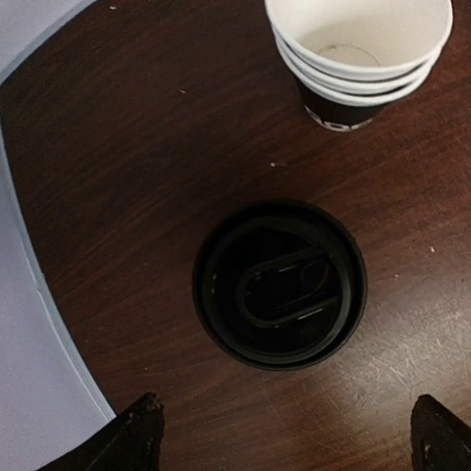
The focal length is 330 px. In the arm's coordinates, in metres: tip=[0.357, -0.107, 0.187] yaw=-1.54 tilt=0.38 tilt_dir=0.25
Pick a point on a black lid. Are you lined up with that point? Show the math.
Black lid: pixel (281, 285)
Going straight down, the gripper lands at: (298, 348)
Error right in the image ≈ -0.008 m
Error up in the image ≈ 0.031 m
Image right, in the arm's axes = (cos(yaw), sin(yaw)) = (cos(-1.54), sin(-1.54)) = (0.031, -1.000)
Image up, in the arm's axes = (-sin(yaw), cos(yaw)) = (1.000, 0.031)
Move = error right × image right + error up × image up = -0.008 × (0.031, -1.000) + 0.031 × (1.000, 0.031) = (0.031, 0.009) m
New position = tip + move = (0.357, -0.107) + (0.031, 0.009) = (0.388, -0.098) m
Length of the move = √(0.031² + 0.009²) = 0.032 m
Lined up (within 0.02 m)? 0.032 ≥ 0.02, so no
